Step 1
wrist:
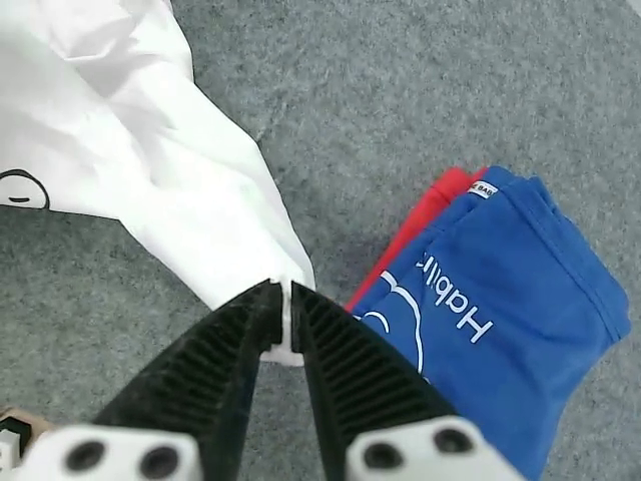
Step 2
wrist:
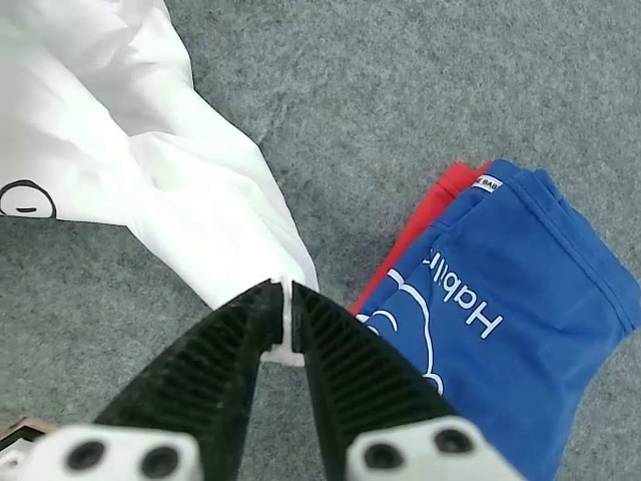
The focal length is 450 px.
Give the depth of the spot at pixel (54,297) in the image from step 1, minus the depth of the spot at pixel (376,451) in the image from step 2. 19.8 centimetres.
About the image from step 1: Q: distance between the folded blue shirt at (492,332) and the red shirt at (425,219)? Approx. 9.1 centimetres.
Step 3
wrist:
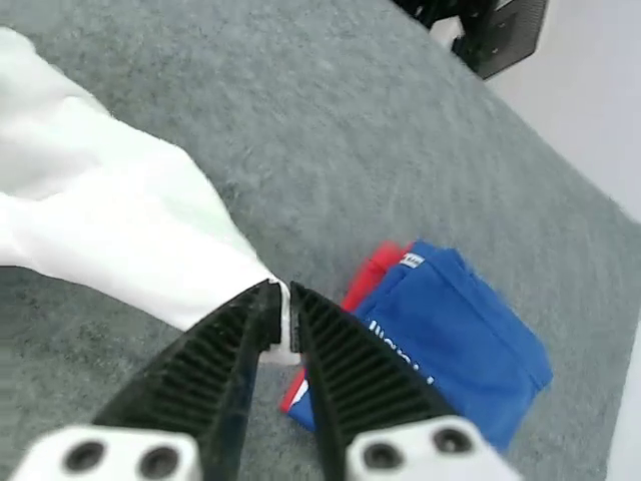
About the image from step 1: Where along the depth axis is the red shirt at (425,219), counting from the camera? Approx. 33.1 centimetres.
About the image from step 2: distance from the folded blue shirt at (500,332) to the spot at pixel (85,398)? Approx. 27.4 centimetres.
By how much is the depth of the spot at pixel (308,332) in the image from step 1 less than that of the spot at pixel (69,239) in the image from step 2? 16.1 centimetres.
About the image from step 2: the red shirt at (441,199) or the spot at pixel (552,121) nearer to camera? The red shirt at (441,199).
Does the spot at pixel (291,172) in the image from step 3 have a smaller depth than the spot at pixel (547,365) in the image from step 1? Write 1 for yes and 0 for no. 0
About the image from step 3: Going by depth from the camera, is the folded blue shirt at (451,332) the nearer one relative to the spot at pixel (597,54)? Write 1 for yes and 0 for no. 1
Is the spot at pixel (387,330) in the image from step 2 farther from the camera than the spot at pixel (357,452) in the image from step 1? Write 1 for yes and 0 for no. 1
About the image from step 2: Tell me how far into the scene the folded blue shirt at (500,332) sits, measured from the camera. Approx. 31.6 centimetres.
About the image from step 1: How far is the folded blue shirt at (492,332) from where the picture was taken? Approx. 32.0 centimetres.
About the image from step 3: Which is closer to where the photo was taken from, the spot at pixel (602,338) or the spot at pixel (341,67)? The spot at pixel (341,67).
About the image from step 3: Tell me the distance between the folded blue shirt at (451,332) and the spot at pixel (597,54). Approx. 88.4 centimetres.
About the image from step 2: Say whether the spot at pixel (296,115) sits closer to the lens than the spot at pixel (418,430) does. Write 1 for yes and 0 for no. 0
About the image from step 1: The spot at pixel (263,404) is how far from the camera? Approx. 31.8 centimetres.
